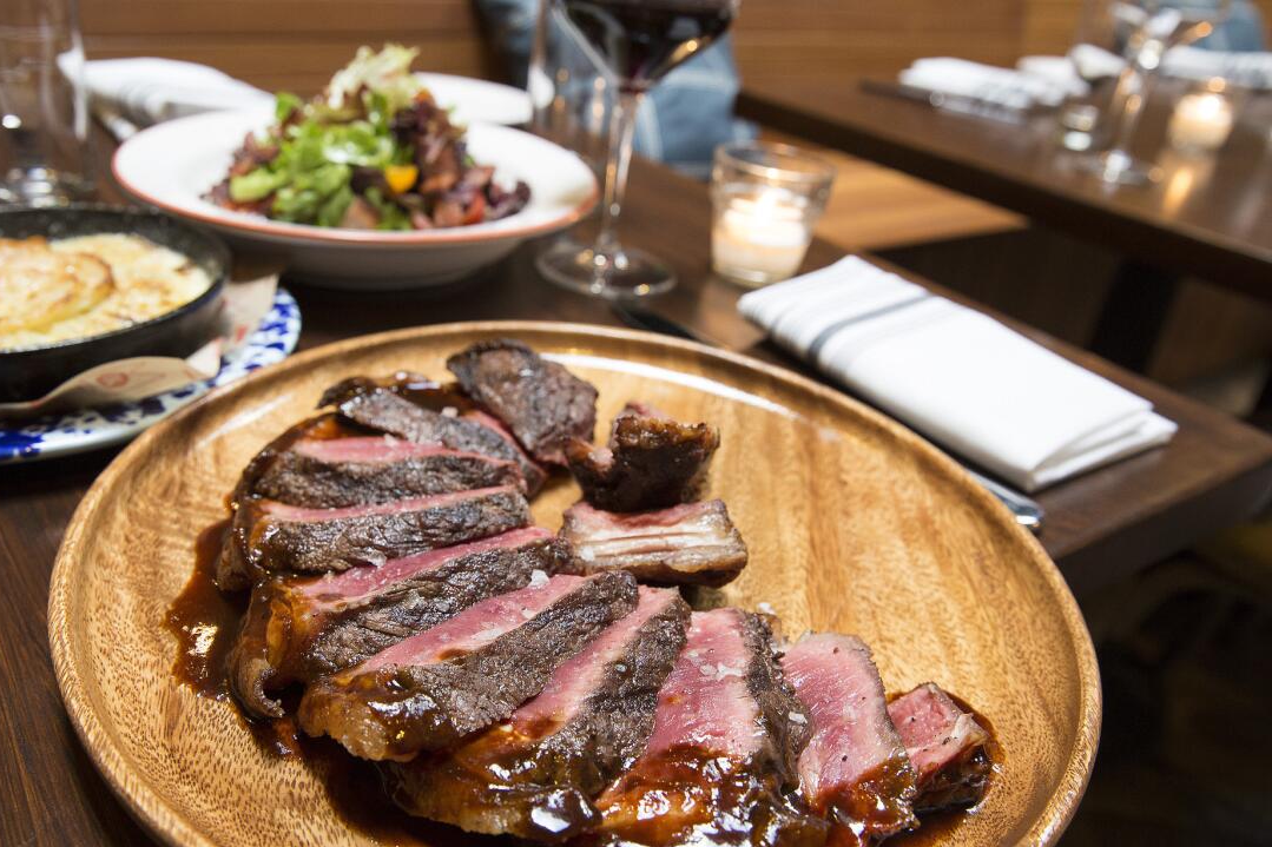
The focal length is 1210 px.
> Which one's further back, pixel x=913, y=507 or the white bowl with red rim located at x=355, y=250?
The white bowl with red rim located at x=355, y=250.
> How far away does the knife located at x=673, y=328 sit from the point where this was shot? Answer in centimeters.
55.9 centimeters.
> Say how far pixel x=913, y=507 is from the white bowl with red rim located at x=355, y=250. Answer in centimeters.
26.1 centimeters.
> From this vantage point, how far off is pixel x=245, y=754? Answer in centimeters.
34.0 centimeters.
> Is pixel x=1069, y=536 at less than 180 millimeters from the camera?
Nope.
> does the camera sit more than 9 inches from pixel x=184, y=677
Yep.
